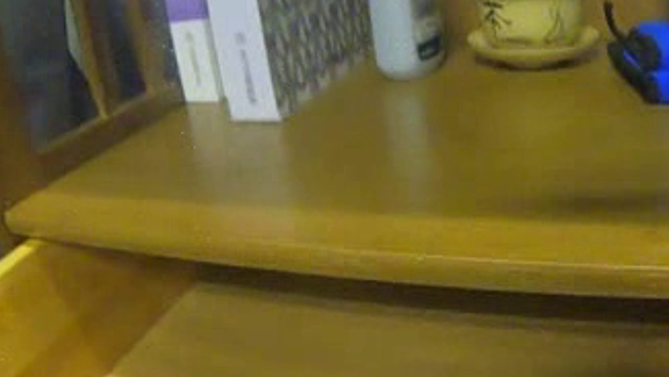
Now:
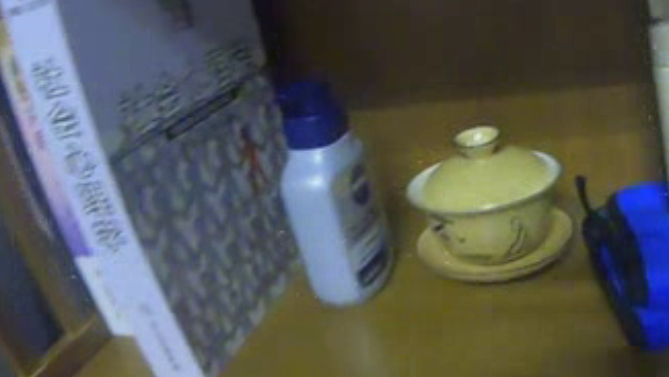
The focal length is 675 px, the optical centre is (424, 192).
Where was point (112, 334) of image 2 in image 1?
[185, 99]
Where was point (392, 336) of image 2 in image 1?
[440, 99]
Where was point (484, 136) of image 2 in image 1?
out of view
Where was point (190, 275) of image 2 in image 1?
[281, 18]
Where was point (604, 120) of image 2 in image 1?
out of view
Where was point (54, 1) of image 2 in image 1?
out of view
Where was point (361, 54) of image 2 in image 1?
out of view
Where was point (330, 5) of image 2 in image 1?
out of view
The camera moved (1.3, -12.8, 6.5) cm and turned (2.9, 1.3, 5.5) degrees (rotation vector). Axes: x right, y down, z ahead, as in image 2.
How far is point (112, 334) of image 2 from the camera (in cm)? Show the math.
In image 1: (185, 99)
Lens distortion: too large to triangulate
Estimated depth ~ 36.8 cm
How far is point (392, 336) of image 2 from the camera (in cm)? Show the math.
In image 1: (440, 99)
Lens distortion: too large to triangulate
Estimated depth ~ 33.1 cm
